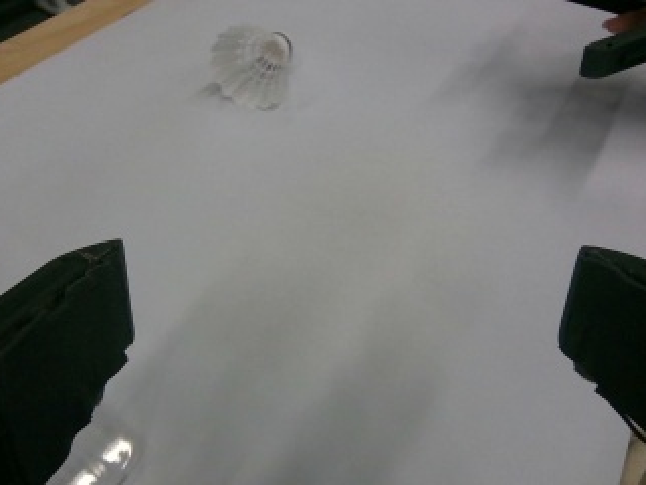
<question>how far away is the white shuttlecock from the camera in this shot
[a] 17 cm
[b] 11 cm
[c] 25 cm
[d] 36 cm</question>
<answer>[d] 36 cm</answer>
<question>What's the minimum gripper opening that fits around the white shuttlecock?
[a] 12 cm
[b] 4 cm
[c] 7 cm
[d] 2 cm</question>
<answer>[c] 7 cm</answer>
